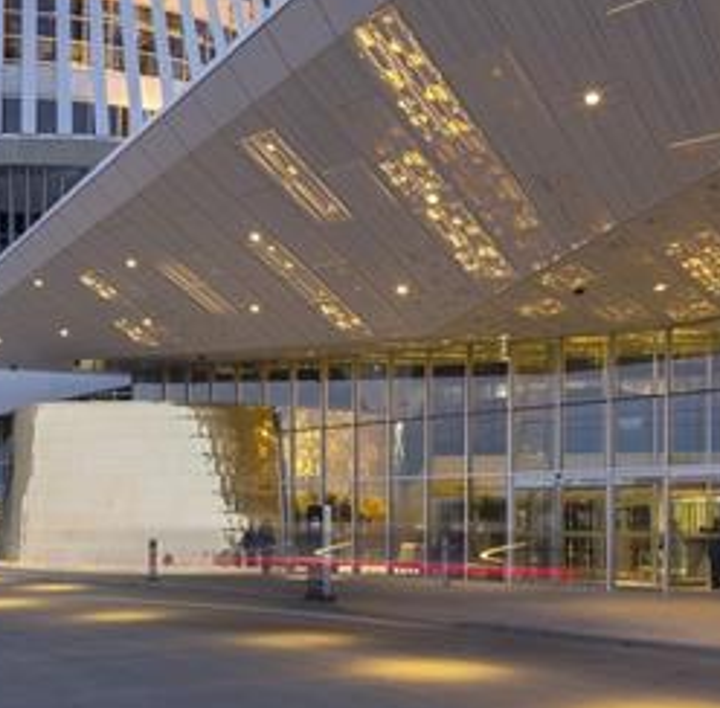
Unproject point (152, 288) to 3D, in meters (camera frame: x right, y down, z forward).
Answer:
(-4.19, -1.31, 30.92)

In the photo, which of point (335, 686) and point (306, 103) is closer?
point (335, 686)

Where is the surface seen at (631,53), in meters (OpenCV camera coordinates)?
(2.66, -2.96, 15.29)

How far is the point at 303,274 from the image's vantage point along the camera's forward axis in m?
26.7

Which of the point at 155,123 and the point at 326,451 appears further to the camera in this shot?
the point at 326,451

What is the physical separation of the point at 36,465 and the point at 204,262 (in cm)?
1446

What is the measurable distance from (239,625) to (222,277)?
29.4 ft

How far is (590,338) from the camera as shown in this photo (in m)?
31.4

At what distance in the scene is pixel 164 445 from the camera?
130 feet

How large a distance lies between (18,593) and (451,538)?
10687 millimetres

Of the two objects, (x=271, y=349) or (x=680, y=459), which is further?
(x=271, y=349)

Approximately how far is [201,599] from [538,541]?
8641 millimetres

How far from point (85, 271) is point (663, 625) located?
1440cm

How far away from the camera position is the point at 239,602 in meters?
26.1

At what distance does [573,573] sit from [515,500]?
2.14 metres

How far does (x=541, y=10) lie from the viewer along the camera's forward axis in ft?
49.2

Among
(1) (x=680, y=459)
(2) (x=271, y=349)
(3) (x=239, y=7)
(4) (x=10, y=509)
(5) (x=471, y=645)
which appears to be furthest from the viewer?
(3) (x=239, y=7)

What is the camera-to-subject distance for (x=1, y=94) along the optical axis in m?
53.9

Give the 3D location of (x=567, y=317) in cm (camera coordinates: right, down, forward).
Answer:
(366, -68, 2807)

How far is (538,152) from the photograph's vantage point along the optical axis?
18.3 m

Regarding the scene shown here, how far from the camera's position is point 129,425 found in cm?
3988

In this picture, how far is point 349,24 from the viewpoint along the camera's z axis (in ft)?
55.1

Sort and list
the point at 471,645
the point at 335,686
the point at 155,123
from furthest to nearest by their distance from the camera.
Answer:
the point at 155,123 > the point at 471,645 > the point at 335,686
